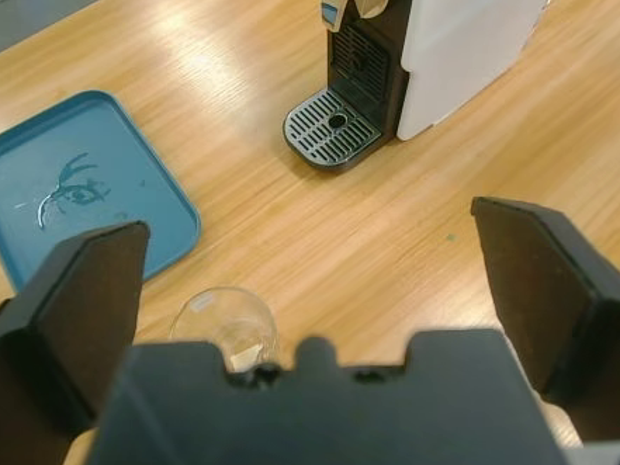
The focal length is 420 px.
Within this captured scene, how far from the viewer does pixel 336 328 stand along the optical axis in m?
0.36

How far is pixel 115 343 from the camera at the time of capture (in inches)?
3.78

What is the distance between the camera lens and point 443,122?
44.9cm

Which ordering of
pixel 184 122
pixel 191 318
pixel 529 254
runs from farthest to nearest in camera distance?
pixel 184 122, pixel 191 318, pixel 529 254

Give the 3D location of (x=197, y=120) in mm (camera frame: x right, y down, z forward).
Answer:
(-122, -122, 461)

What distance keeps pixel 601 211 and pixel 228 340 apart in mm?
367

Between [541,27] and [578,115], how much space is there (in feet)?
0.44

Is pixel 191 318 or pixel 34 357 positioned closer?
pixel 34 357

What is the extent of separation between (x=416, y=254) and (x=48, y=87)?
1.485 ft

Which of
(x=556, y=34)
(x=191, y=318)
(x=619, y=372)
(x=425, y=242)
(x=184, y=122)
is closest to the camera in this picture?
(x=619, y=372)

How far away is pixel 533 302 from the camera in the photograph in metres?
0.09

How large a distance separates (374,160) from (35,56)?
1.394ft

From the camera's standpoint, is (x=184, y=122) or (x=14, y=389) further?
(x=184, y=122)

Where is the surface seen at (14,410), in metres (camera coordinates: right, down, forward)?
(-0.050, 0.030, 0.069)

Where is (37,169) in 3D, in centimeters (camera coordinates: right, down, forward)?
(-28.3, -6.5, 43.6)

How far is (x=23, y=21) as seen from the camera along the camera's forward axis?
1.69 meters

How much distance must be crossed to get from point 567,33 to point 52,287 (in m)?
0.60

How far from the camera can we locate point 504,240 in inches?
4.07

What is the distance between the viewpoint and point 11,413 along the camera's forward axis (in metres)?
0.07

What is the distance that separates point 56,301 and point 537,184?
434 millimetres

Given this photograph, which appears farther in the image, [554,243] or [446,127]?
[446,127]

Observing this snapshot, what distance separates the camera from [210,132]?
1.488ft

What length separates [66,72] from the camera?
49.7 cm
